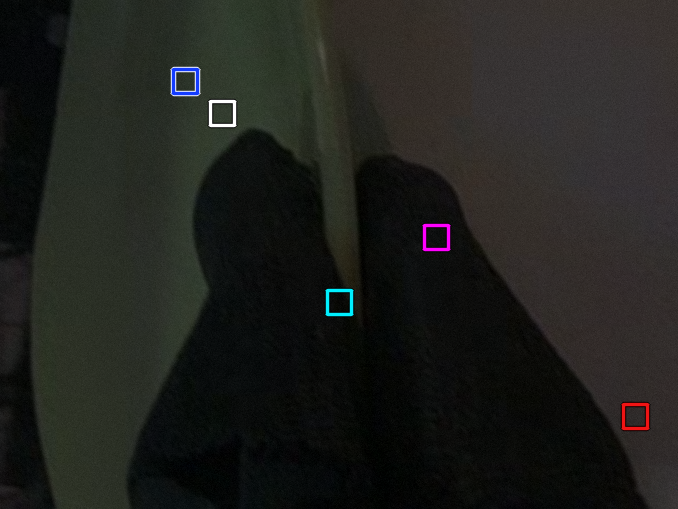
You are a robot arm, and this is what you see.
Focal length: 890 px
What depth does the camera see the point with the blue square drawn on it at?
approximately 16.5 cm
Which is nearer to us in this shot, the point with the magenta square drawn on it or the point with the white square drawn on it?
the point with the magenta square drawn on it
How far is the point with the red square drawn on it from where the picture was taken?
approximately 8.8 cm
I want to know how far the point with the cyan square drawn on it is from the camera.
approximately 7.2 cm
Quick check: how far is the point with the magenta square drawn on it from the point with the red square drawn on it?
approximately 2.7 cm
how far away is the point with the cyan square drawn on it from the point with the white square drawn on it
approximately 8.4 cm
